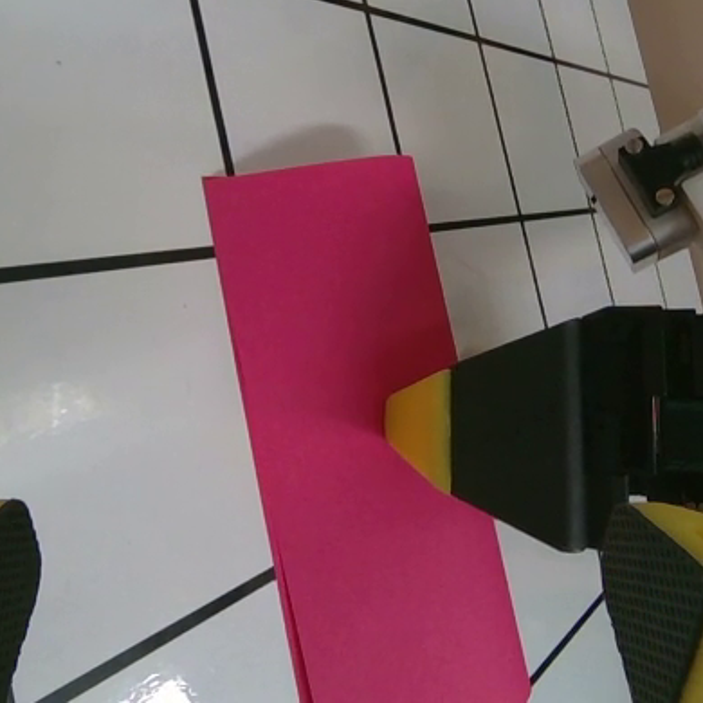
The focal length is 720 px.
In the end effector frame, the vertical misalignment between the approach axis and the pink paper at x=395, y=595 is 14.3 cm down.
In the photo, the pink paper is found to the right of the gripper.
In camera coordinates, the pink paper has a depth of 25.3 cm.
